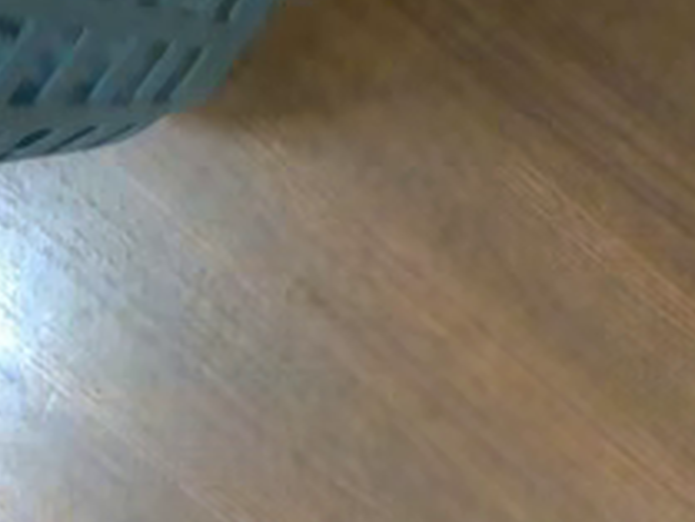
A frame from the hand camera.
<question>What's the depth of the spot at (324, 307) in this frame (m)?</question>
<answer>0.387 metres</answer>
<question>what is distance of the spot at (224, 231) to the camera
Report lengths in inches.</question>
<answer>15.7 inches</answer>
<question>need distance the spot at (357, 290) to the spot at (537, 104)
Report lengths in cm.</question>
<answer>8.9 centimetres</answer>
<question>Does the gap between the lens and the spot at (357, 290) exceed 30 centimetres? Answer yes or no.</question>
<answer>yes</answer>
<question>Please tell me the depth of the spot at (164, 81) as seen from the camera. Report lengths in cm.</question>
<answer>33.8 centimetres</answer>
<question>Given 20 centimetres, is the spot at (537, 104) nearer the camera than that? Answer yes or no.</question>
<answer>no</answer>
